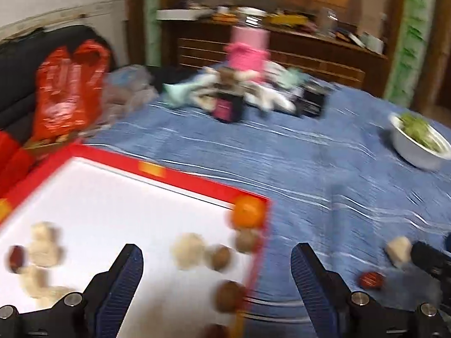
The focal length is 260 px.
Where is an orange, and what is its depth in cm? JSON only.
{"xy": [248, 213], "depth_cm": 23.0}
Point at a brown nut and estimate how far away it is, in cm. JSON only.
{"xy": [230, 294], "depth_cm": 17.5}
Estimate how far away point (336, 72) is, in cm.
105.6
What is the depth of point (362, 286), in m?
0.198
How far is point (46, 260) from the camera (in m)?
0.176
